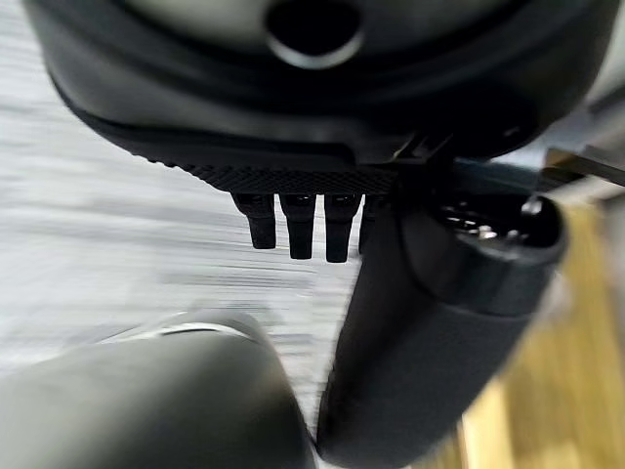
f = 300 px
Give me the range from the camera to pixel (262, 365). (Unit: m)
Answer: 0.108 metres
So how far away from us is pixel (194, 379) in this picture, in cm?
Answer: 9.3 centimetres
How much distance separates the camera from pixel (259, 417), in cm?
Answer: 9.0 centimetres
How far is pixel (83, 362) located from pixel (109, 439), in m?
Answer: 0.048 metres
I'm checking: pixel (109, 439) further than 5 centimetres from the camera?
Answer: yes
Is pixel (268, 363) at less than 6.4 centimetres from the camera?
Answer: no
